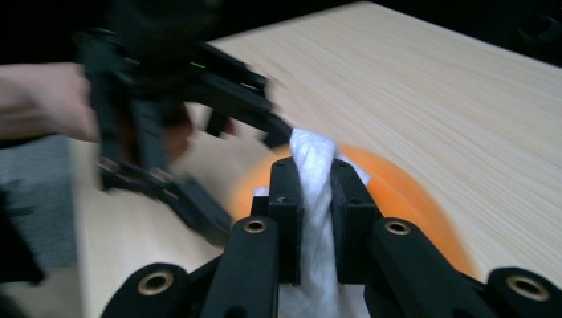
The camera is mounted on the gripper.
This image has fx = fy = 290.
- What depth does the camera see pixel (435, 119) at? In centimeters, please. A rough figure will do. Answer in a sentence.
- The camera is separated from pixel (435, 119) by 32 centimeters.
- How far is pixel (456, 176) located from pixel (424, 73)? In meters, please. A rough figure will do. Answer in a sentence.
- The real-world distance between pixel (456, 176) and pixel (424, 73) is approximately 0.19 meters.
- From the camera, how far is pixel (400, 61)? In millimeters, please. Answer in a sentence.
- From the lens, pixel (400, 61) is about 422 millimeters away.
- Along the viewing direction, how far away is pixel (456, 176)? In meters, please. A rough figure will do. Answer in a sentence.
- Along the camera's viewing axis, pixel (456, 176) is 0.26 meters out.
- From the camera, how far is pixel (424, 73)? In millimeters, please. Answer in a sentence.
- Seen from the camera, pixel (424, 73) lies at a depth of 396 millimeters.
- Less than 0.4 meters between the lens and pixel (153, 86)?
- yes
